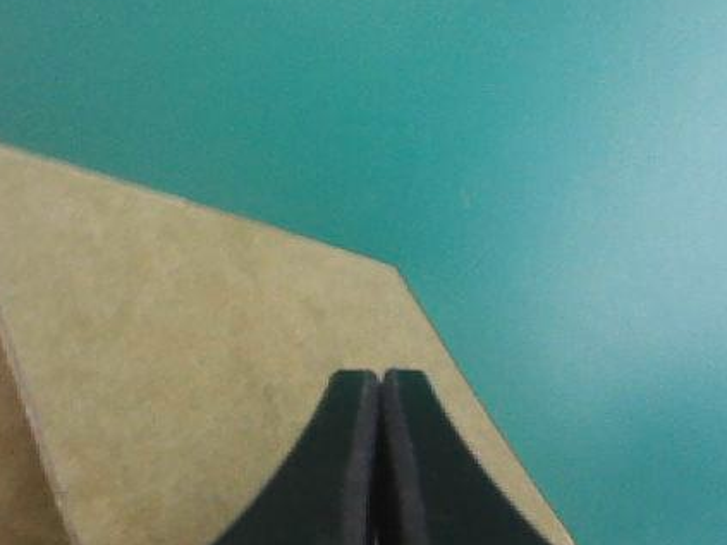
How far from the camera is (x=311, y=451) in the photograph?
0.315 feet

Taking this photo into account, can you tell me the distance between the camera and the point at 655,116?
10.59 inches

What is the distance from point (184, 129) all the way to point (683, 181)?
0.191 metres

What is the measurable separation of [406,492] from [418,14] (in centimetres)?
24.9

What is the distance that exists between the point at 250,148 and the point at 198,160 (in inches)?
0.93

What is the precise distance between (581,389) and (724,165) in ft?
0.266

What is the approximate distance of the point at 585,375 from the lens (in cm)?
26.6

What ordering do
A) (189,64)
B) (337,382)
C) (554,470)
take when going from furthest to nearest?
(189,64), (554,470), (337,382)

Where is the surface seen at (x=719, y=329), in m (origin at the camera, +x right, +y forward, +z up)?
(0.105, 0.253, -0.016)

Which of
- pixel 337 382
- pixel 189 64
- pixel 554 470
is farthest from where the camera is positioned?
pixel 189 64

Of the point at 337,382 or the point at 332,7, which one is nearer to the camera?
the point at 337,382

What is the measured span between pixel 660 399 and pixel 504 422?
48 mm

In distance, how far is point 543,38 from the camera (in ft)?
0.944

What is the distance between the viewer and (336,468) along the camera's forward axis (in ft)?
0.302

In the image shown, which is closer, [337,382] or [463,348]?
[337,382]

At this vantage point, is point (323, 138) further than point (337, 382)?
Yes

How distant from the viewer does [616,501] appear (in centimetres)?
25.8

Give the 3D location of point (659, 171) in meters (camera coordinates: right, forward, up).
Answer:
(0.093, 0.266, 0.032)

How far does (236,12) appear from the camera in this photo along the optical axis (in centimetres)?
34.1

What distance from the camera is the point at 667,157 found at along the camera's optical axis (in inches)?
10.46

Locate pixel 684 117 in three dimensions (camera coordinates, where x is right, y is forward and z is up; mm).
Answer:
(101, 265, 49)

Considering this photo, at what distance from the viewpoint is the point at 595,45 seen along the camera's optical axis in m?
0.280

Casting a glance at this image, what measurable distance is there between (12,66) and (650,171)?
0.284 m
